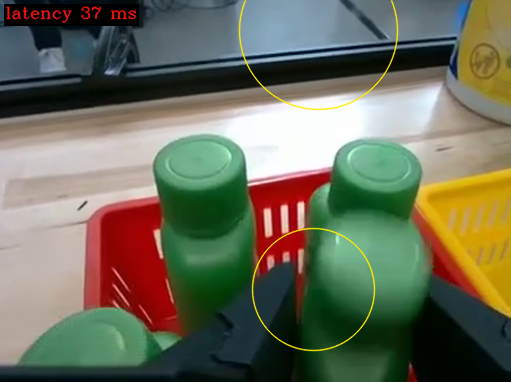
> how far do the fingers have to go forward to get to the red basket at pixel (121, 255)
1.7 inches
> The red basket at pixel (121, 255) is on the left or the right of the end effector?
left
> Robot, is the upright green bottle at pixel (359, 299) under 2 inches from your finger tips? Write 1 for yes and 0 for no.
1
